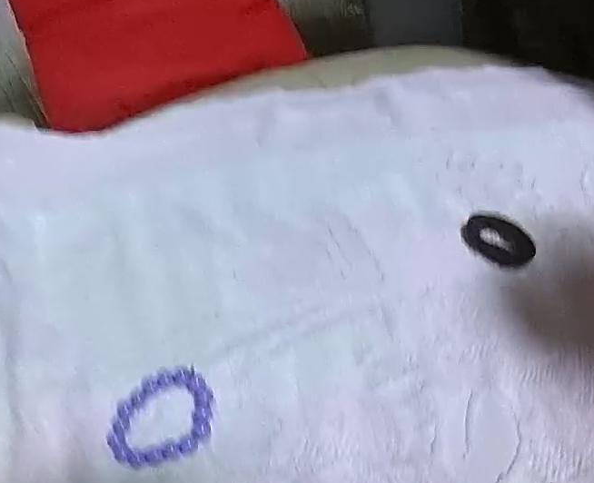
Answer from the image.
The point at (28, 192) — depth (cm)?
54 cm

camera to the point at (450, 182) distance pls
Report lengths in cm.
42 cm

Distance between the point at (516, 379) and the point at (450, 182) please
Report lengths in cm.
19 cm

